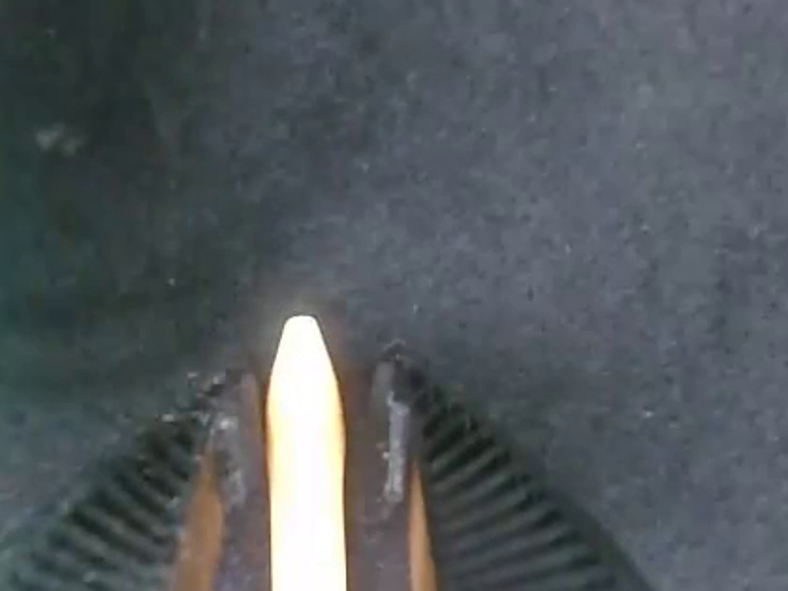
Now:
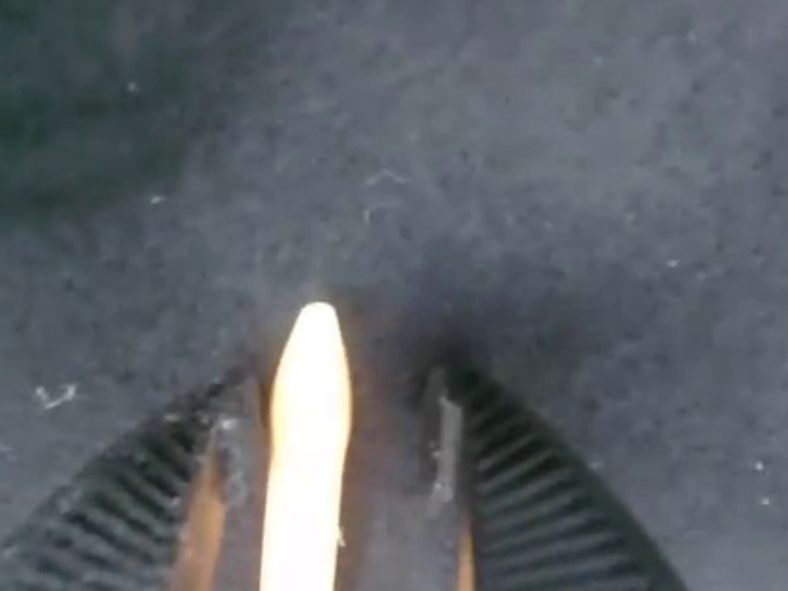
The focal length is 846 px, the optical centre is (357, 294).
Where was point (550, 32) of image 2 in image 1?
[515, 231]
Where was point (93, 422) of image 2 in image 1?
hidden
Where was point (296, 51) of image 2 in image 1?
[305, 250]
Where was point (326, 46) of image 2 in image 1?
[330, 245]
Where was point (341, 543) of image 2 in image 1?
out of view
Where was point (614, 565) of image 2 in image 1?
on the gripper
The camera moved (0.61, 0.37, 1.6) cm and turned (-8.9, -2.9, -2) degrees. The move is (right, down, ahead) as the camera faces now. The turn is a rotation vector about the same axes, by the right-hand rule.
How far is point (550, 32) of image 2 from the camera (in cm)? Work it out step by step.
In image 1: (515, 231)
Lens distortion: small
With the camera's turn undone = (515, 231) rotated by (8.9, 2.9, 2) degrees = (569, 101)
Parallax in y = 101 - 32 = 69 px
Pixels from centre = 101 - 294 = -193 px
Depth = (focal length · move down - pixels from centre · move ahead) / parallax = (846 · 0.37 - (-193) · 1.6) / 69 = (313.02 - (-308.8)) / 69 = 621.82 / 69 = 9.0 cm
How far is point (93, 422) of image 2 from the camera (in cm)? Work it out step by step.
In image 1: hidden, so can't triangulate
Depth ≈ 12.3 cm
